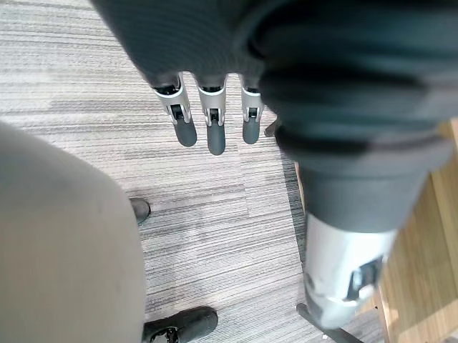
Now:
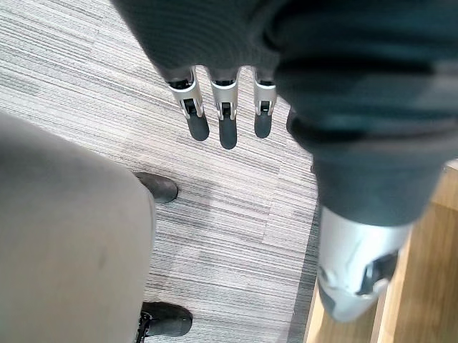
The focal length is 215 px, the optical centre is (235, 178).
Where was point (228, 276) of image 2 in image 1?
[232, 260]
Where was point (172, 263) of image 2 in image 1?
[174, 273]
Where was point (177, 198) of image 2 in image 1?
[151, 213]
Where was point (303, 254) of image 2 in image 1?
[289, 210]
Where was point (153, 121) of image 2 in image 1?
[93, 149]
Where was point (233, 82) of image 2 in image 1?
moved
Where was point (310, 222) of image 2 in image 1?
[283, 181]
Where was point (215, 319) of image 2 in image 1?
[237, 301]
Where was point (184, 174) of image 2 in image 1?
[148, 187]
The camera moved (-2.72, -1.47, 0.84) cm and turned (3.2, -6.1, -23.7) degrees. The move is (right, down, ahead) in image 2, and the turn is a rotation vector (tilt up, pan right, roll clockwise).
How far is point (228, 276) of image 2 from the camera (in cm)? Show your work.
In image 1: (232, 260)
Lens distortion: small
With the camera's turn undone = (232, 260) rotated by (-3.2, 6.1, 23.7) degrees = (219, 270)
Shift in x = 219 - 228 = -9 px, too small to triangulate
Estimated depth ≈ 57.4 cm
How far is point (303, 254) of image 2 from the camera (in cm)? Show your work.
In image 1: (289, 210)
Lens distortion: small
With the camera's turn undone = (289, 210) rotated by (-3.2, 6.1, 23.7) degrees = (293, 248)
Shift in x = 293 - 303 = -10 px
Pixels from centre = 293 - 235 = 58 px
Depth = (focal length × move right - pixels from centre × move ahead) / shift = (215 × (-2.72) - 58 × 0.84) / (-10) = (-584.8 - 48.72) / (-10) = -633.52 / (-10) = 63.4 cm
